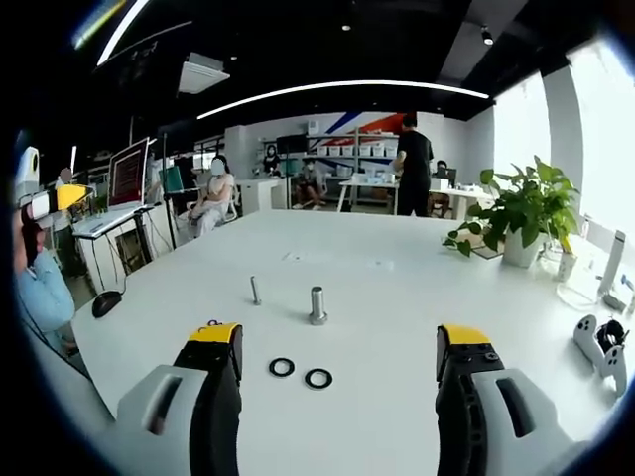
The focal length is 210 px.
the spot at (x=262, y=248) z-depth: 67 cm
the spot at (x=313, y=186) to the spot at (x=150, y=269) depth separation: 371 cm
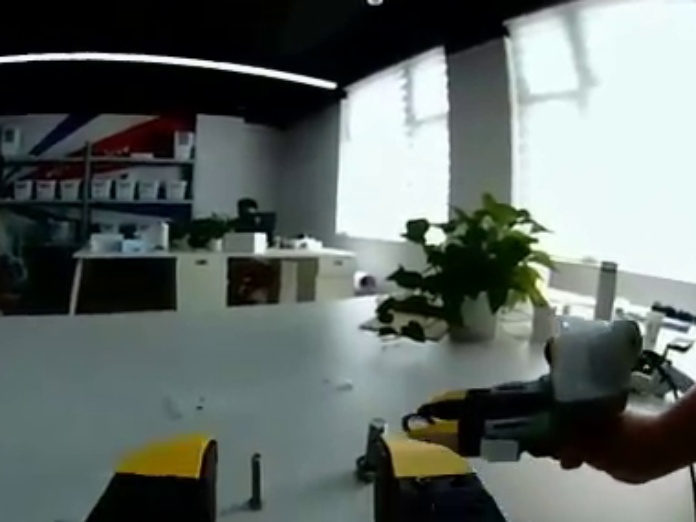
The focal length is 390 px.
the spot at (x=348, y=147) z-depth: 430 cm
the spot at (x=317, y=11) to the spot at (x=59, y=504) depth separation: 291 cm
